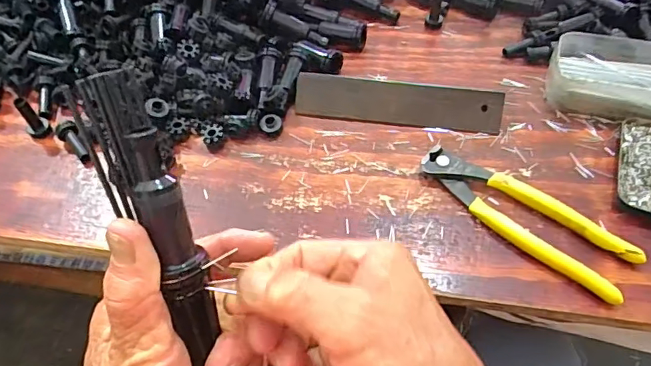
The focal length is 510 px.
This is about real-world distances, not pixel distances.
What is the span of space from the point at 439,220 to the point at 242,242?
177mm

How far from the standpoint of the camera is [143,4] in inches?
19.62

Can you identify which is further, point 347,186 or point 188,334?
point 347,186

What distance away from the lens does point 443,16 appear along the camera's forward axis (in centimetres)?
51.5

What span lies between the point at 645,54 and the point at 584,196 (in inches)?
6.08

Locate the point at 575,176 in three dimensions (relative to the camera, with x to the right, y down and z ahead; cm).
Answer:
(19.8, -0.5, 39.7)

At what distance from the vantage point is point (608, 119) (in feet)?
1.402

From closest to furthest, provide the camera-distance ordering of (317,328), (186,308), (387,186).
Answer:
1. (317,328)
2. (186,308)
3. (387,186)

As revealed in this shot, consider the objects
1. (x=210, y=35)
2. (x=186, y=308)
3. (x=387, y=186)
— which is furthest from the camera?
(x=210, y=35)

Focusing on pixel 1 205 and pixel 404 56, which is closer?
pixel 1 205

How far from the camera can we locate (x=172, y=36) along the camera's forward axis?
0.465 m

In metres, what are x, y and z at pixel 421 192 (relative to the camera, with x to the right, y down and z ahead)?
(0.075, 0.008, 0.394)

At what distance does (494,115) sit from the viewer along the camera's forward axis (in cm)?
42.3

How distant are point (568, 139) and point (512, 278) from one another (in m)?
0.137

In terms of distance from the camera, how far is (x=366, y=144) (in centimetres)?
42.5

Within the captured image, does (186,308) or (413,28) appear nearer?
(186,308)

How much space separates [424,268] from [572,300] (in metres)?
0.100

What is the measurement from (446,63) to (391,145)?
0.372 ft

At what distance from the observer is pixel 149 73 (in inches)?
17.67

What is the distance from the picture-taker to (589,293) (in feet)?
1.110

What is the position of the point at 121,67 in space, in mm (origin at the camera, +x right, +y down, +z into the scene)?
(-178, -101, 454)

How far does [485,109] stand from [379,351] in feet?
0.951

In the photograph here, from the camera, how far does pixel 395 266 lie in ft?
0.719
